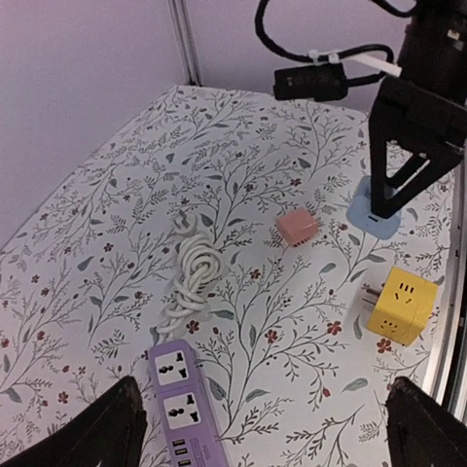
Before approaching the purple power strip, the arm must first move 7 centimeters left and 21 centimeters down.
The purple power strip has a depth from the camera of 28 centimeters.
